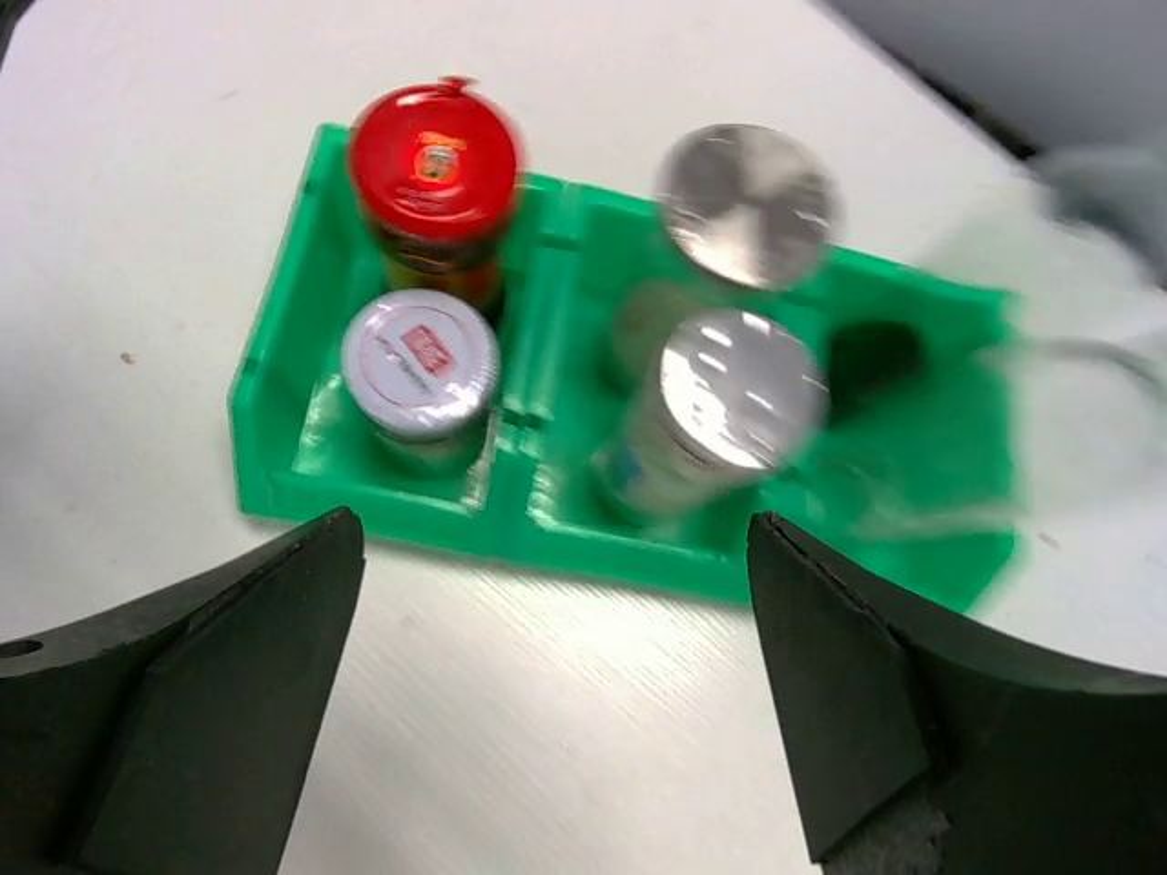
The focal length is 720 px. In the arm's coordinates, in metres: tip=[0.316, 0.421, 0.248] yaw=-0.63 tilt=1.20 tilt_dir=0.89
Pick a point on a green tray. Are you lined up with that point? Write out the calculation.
Green tray: pixel (524, 509)
Going straight down, the gripper lands at: (504, 613)
Error right in the image ≈ 0.004 m
Error up in the image ≈ 0.042 m
Image right, in the arm's axes = (cos(yaw), sin(yaw)) = (cos(-0.63), sin(-0.63)) = (0.808, -0.589)
Image up, in the arm's axes = (-sin(yaw), cos(yaw)) = (0.589, 0.808)
Move = error right * image right + error up * image up = 0.004 * (0.808, -0.589) + 0.042 * (0.589, 0.808) = (0.028, 0.032) m
Target = tip + move = (0.316, 0.421) + (0.028, 0.032) = (0.344, 0.453) m
Length of the move = sqrt(0.028^2 + 0.032^2) = 0.043 m
Lined up (within 0.02 m)? 0.043 >= 0.02, so no
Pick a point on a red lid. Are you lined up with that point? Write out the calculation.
Red lid: pixel (431, 150)
Going straight down, the gripper lands at: (504, 613)
Error right in the image ≈ -0.042 m
Error up in the image ≈ 0.160 m
Image right, in the arm's axes = (cos(yaw), sin(yaw)) = (cos(-0.63), sin(-0.63)) = (0.808, -0.589)
Image up, in the arm's axes = (-sin(yaw), cos(yaw)) = (0.589, 0.808)
Move = error right * image right + error up * image up = -0.042 * (0.808, -0.589) + 0.160 * (0.589, 0.808) = (0.060, 0.154) m
Target = tip + move = (0.316, 0.421) + (0.060, 0.154) = (0.376, 0.575) m
Length of the move = sqrt(0.060^2 + 0.154^2) = 0.165 m
Lined up (within 0.02 m)? 0.165 >= 0.02, so no
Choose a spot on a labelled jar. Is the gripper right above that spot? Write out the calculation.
Labelled jar: pixel (420, 350)
Going straight down, the gripper lands at: (504, 613)
Error right in the image ≈ -0.044 m
Error up in the image ≈ 0.096 m
Image right, in the arm's axes = (cos(yaw), sin(yaw)) = (cos(-0.63), sin(-0.63)) = (0.808, -0.589)
Image up, in the arm's axes = (-sin(yaw), cos(yaw)) = (0.589, 0.808)
Move = error right * image right + error up * image up = -0.044 * (0.808, -0.589) + 0.096 * (0.589, 0.808) = (0.021, 0.103) m
Target = tip + move = (0.316, 0.421) + (0.021, 0.103) = (0.337, 0.524) m
Length of the move = sqrt(0.021^2 + 0.103^2) = 0.105 m
Lined up (within 0.02 m)? 0.105 >= 0.02, so no
